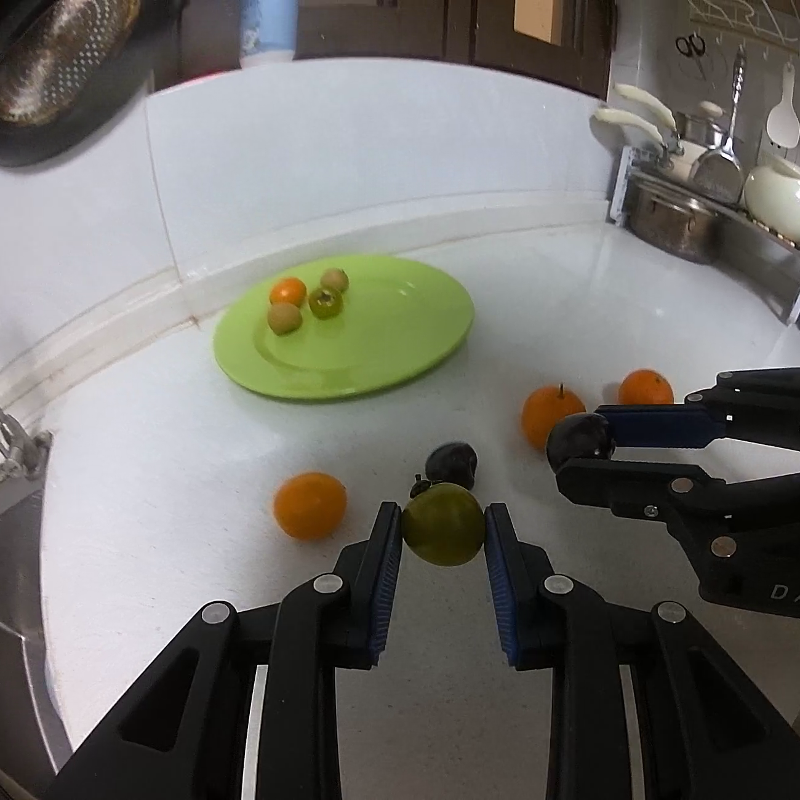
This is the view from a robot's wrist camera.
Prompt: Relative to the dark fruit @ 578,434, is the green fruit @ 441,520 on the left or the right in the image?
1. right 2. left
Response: 2

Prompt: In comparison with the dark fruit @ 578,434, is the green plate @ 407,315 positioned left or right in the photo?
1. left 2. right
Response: 1

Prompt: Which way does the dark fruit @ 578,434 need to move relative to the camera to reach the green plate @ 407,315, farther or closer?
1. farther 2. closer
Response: 1

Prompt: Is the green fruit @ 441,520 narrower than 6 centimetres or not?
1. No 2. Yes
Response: 2

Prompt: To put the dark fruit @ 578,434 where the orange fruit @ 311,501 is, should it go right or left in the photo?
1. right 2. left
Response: 2

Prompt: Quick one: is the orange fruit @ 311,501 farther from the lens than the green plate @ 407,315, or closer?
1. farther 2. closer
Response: 2

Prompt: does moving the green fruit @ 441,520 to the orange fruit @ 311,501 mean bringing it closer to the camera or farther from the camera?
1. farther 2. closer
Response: 1

